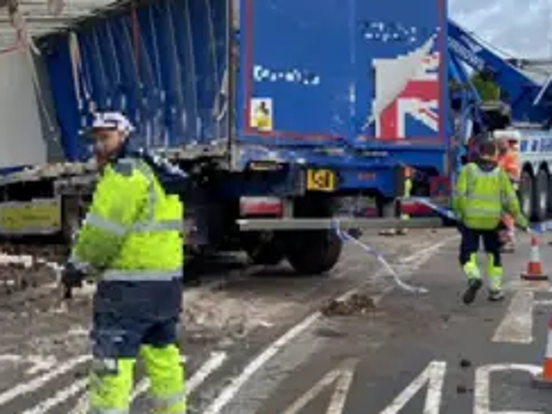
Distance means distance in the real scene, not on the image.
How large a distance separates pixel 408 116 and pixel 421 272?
117 inches

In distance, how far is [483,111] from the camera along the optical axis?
18.2 m

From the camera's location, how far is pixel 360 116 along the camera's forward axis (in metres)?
10.1

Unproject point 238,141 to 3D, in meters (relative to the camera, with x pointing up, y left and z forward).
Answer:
(0.56, 0.31, 9.44)

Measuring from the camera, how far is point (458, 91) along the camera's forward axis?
14897mm

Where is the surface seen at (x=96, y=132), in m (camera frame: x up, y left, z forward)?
(0.37, 0.88, 5.50)

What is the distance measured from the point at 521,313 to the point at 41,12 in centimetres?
788

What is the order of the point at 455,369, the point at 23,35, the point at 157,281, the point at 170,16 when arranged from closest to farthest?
the point at 157,281 < the point at 455,369 < the point at 170,16 < the point at 23,35

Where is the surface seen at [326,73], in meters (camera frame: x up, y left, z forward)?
(1.20, -0.46, 9.79)

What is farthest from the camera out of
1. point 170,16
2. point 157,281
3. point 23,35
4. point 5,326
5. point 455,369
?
point 23,35

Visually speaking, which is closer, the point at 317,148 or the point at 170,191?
the point at 170,191

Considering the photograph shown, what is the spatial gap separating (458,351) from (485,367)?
607 mm

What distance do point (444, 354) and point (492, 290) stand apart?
8.83ft

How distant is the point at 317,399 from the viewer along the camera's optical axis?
21.6ft

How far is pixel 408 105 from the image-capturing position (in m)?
10.3

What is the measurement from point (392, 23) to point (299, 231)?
2.90 meters

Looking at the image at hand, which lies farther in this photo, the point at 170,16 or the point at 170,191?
the point at 170,16

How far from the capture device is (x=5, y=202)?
14782 millimetres

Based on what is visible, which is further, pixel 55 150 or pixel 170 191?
pixel 55 150

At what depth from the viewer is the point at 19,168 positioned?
1489cm

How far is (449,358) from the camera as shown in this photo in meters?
7.69

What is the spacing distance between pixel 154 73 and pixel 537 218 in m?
9.90

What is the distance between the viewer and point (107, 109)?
585 inches
